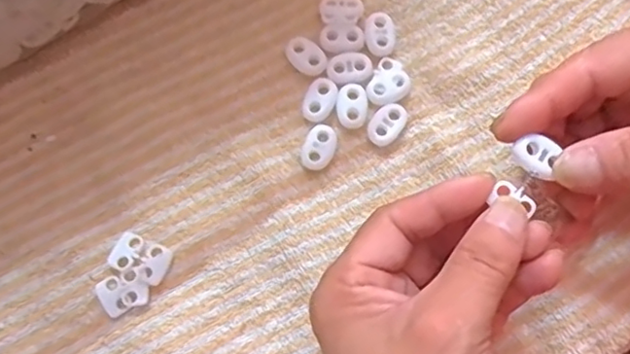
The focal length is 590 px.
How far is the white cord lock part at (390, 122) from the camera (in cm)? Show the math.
Edges: (400, 104), (373, 143)
Physical size ~ 2.3 cm
Size in pixels = sqrt((400 - 373)**2 + (143 - 104)**2) = 47 px
Distance = focal length * physical size / size in pixels = 590 * 2.3 / 47 = 28.9 cm
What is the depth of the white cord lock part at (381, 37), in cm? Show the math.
Edges: (380, 12), (380, 57)
Physical size ~ 2.3 cm
Size in pixels = 57 - 12 = 45 px
Distance = focal length * physical size / size in pixels = 590 * 2.3 / 45 = 30.2 cm
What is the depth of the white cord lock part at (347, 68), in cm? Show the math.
Edges: (326, 68), (373, 68)
Physical size ~ 2.3 cm
Size in pixels = 373 - 326 = 47 px
Distance = focal length * physical size / size in pixels = 590 * 2.3 / 47 = 28.9 cm
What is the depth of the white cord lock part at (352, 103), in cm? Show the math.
Edges: (351, 83), (351, 129)
Physical size ~ 2.2 cm
Size in pixels = 129 - 83 = 46 px
Distance = focal length * physical size / size in pixels = 590 * 2.2 / 46 = 28.2 cm
